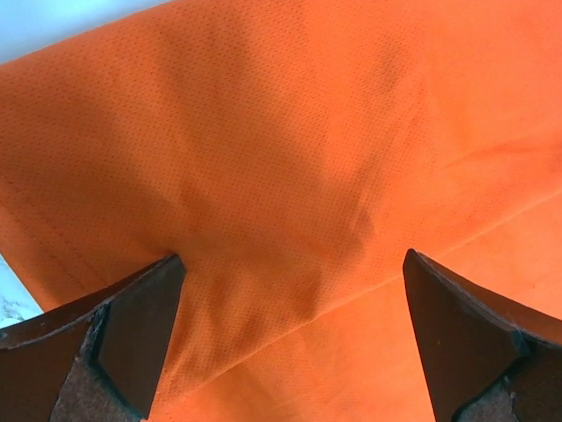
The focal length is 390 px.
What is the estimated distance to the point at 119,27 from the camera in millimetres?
119

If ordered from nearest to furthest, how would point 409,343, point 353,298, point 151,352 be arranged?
point 151,352, point 353,298, point 409,343

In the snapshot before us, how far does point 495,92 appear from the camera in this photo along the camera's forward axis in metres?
0.161

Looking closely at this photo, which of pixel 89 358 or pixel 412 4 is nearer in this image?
pixel 89 358

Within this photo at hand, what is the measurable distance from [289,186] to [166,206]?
4.6 cm

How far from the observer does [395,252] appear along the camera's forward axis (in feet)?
0.570

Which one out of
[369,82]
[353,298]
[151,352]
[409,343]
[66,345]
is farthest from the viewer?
[409,343]

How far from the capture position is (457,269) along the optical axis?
195 millimetres

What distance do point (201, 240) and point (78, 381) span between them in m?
0.075

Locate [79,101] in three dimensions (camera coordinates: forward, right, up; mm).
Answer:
(122, -62, 33)

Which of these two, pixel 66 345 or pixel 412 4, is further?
pixel 412 4

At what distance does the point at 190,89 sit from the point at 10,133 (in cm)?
5.6

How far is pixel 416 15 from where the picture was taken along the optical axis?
0.140 meters

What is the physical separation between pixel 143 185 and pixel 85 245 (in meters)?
0.030

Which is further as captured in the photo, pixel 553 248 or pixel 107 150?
pixel 553 248

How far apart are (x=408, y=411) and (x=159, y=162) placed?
0.193 meters

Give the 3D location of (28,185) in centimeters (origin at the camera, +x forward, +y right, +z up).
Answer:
(12.9, -8.2, 0.8)

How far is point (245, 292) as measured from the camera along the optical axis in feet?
0.531

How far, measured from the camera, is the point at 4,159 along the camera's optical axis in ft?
0.407

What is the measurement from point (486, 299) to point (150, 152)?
0.361 ft

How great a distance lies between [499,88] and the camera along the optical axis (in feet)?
0.528

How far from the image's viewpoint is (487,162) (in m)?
0.175

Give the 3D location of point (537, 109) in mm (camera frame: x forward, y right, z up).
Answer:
(171, 115, 45)
